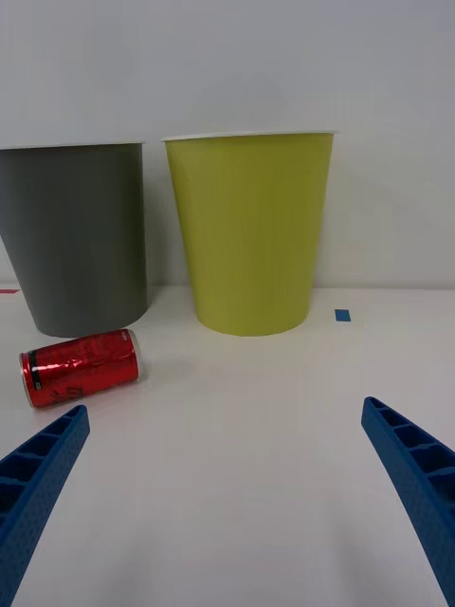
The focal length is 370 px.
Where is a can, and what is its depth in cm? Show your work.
Pixel: (80, 367)
Opposite edges: (73, 340), (87, 396)
Size in pixels = √((87 - 73)² + (396 - 340)²) = 58 px
Physical size ≈ 5.4 cm
Depth = focal length × physical size / size in pixels = 370 × 5.4 / 58 = 34.4 cm
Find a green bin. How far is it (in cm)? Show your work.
Pixel: (250, 232)
Opposite edges: (249, 134), (256, 335)
Size in pixels = √((256 - 249)² + (335 - 134)²) = 201 px
Physical size ≈ 22.8 cm
Depth = focal length × physical size / size in pixels = 370 × 22.8 / 201 = 42.0 cm
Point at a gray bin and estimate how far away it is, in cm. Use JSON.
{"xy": [80, 238], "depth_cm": 42.4}
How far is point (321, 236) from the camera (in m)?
0.577
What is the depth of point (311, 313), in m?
0.516
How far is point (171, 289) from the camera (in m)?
0.625
